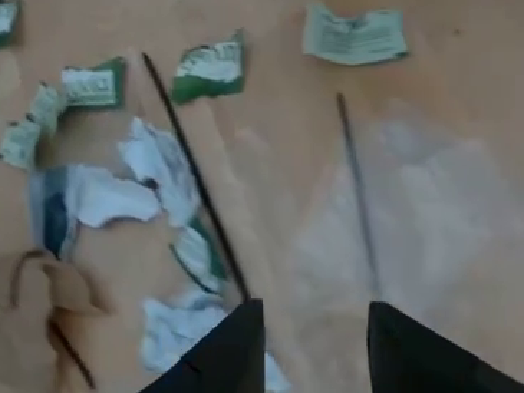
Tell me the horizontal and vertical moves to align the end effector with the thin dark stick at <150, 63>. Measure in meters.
0.088 meters left, then 0.059 meters up
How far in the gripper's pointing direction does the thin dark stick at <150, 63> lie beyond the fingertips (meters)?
0.238 meters
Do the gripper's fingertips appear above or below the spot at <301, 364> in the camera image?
above
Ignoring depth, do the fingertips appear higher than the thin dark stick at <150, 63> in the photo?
no
